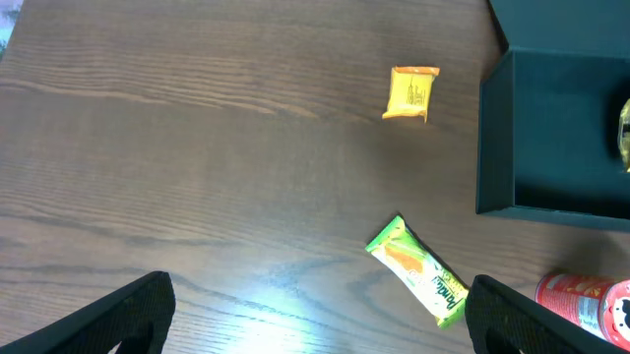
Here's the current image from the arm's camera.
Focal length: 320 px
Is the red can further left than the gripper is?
no

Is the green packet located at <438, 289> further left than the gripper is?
no

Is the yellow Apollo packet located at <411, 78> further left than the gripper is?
no

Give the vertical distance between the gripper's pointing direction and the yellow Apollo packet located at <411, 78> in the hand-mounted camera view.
up 5 mm

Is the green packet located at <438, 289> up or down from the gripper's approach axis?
down

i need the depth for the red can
297 mm

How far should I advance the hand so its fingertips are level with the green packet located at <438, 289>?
199 mm

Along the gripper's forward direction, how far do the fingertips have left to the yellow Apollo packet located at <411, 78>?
360 mm

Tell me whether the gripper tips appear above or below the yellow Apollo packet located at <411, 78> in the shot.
below

